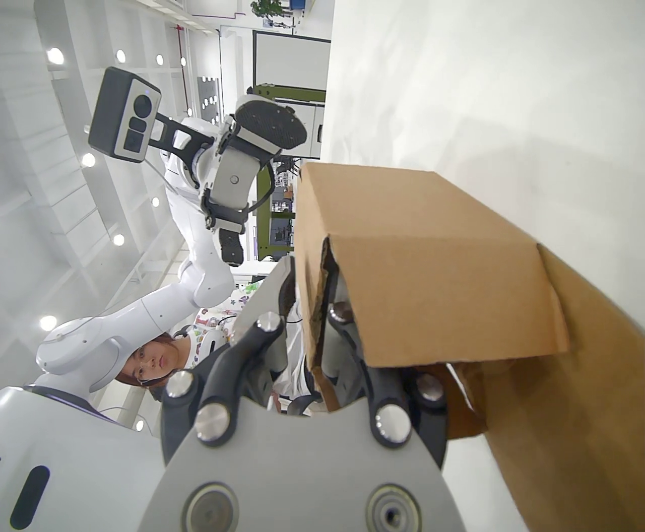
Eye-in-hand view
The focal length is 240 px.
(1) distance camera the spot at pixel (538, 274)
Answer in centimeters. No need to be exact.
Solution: 7 cm
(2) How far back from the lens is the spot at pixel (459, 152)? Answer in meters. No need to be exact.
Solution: 0.13 m
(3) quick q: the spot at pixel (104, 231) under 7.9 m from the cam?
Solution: yes
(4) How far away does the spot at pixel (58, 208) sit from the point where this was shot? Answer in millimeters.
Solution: 3413 mm
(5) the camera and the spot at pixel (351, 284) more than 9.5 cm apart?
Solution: no
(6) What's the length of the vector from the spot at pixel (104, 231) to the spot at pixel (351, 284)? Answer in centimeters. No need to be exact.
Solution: 575 cm
